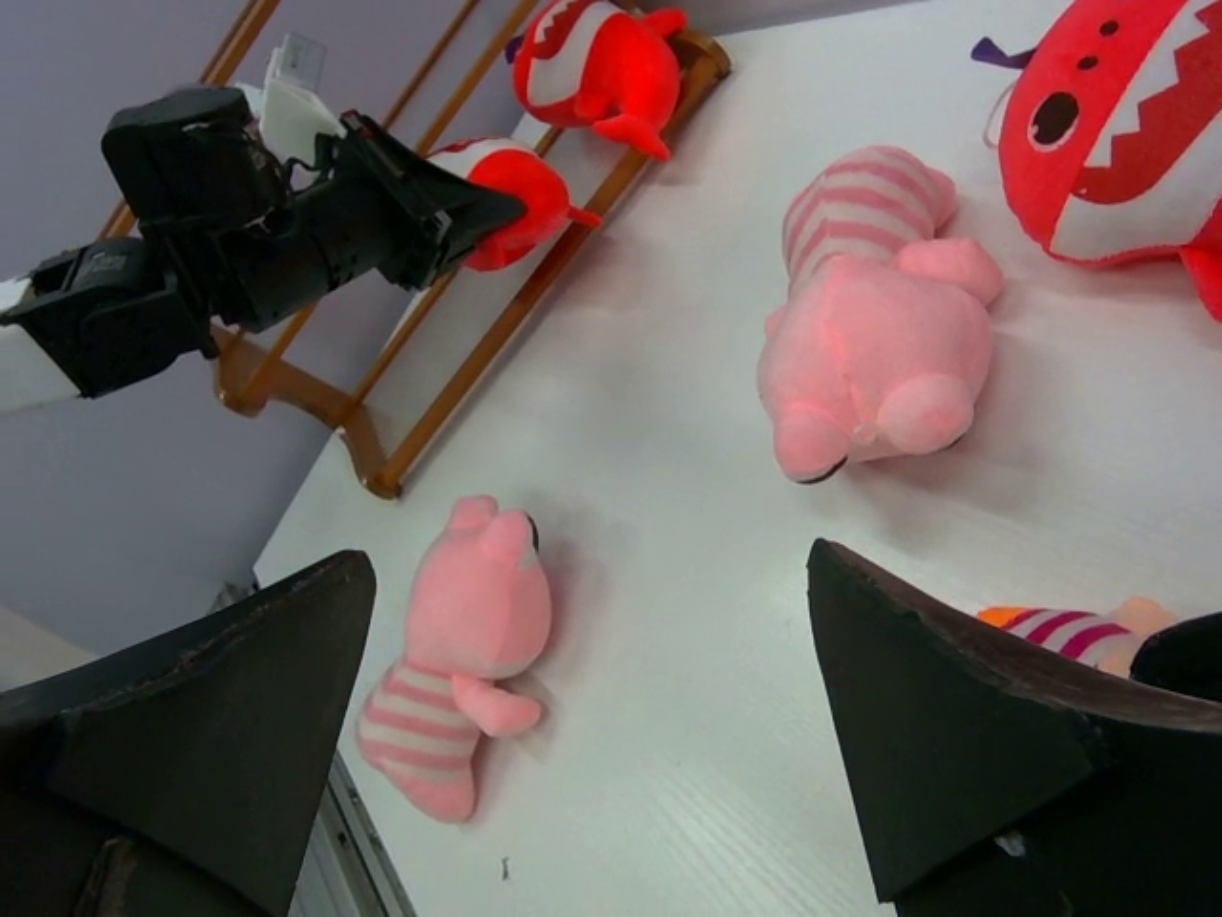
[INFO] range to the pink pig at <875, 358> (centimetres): 32.9
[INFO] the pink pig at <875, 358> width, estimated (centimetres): 9.5
